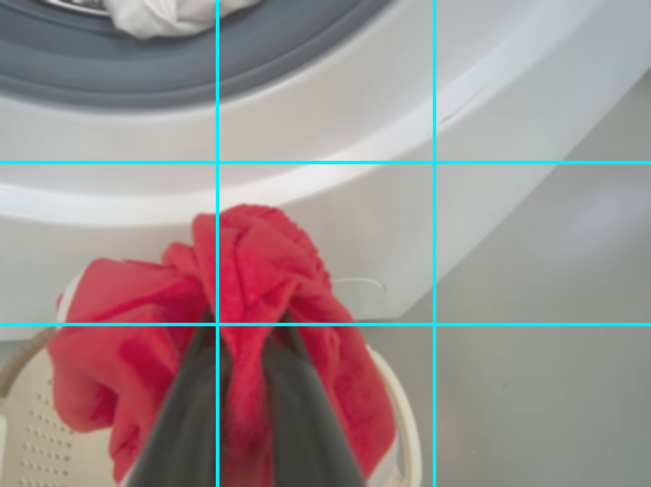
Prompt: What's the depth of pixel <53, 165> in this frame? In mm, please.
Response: 203mm

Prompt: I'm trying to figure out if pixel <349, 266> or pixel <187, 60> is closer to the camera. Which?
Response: pixel <187, 60>

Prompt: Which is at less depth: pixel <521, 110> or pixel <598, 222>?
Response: pixel <521, 110>

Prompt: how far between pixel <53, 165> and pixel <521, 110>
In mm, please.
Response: 272mm

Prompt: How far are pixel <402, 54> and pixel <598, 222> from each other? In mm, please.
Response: 691mm

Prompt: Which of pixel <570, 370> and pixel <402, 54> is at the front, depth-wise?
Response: pixel <402, 54>

